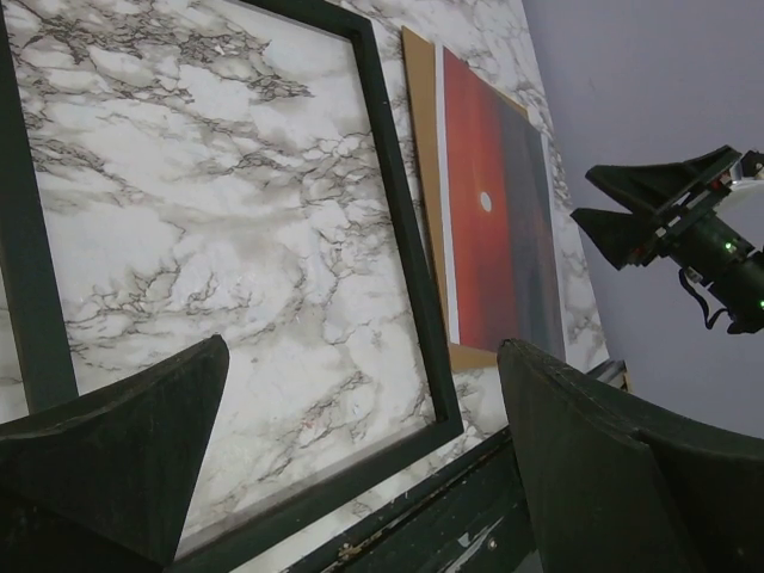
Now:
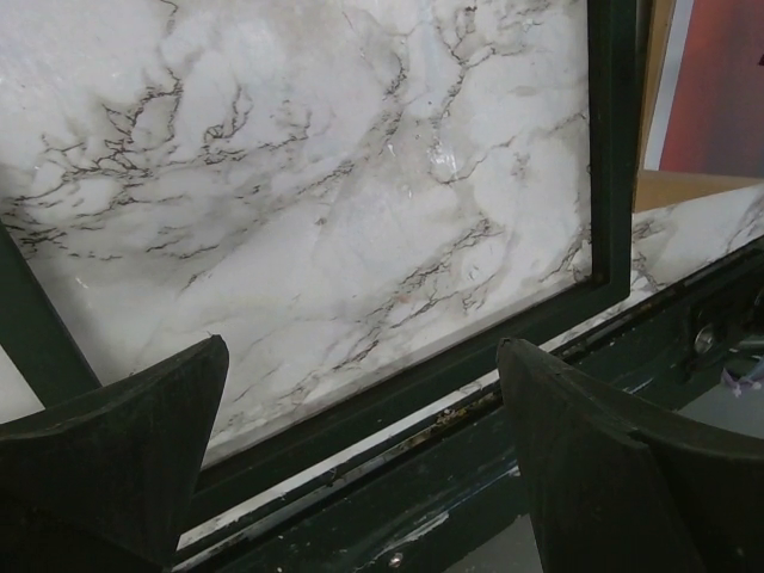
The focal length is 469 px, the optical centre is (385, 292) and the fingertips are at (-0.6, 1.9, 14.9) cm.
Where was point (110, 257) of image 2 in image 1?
[113, 368]
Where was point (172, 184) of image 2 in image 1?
[164, 324]
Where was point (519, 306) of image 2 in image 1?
[390, 440]
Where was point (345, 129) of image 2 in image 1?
[271, 304]
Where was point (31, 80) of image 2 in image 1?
[97, 256]
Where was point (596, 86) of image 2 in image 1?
[412, 294]
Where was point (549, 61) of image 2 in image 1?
[384, 280]
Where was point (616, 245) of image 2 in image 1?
[446, 389]
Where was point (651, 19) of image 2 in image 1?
[434, 264]
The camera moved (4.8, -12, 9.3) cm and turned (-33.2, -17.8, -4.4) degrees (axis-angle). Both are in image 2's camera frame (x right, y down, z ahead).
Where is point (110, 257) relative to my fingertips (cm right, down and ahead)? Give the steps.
Same point in image 1: (113, 368)
Lens distortion: small
Corrected for the turn = (113, 368) rotated by (33.2, 17.8, 4.4) degrees = (277, 73)
Parallax in y = 73 − 257 = -184 px
Pixels from centre = 73 − 292 = -219 px
Depth = (focal length × move down − pixels from centre × move ahead) / parallax = (469 × (-12) − (-219) × 9.3) / (-184) = (-5628 − (-2036.7)) / (-184) = -3591.3 / (-184) = 19.5 cm
Right of the camera ≈ -11.6 cm
Down from the camera ≈ -1.5 cm
Offset = (right, down, depth) − fingertips = (-11.6, -1.5, 19.5) − (-0.6, 1.9, 14.9) = (-11.0, -3.4, 4.6) cm
If I closed now, would that point be between the fingertips? no
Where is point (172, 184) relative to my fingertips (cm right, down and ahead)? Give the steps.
Same point in image 1: (164, 324)
Lens distortion: small
Corrected for the turn = (164, 324) rotated by (33.2, 17.8, 4.4) degrees = (318, 25)
Parallax in y = 25 − 184 = -159 px
Pixels from centre = 25 − 292 = -267 px
Depth = (focal length × move down − pixels from centre × move ahead) / parallax = (469 × (-12) − (-267) × 9.3) / (-159) = (-5628 − (-2483.1)) / (-159) = -3144.9 / (-159) = 19.8 cm
Right of the camera = (x − centre x) × depth / focal length = (172 − 385) × 19.8 / 469 = -9.0 cm
Down from the camera = (y − centre y) × depth / focal length = (184 − 292) × 19.8 / 469 = -4.6 cm
Offset = (right, down, depth) − fingertips = (-9.0, -4.6, 19.8) − (-0.6, 1.9, 14.9) = (-8.4, -6.5, 4.9) cm
If I closed now, would that point be between the fingertips? no
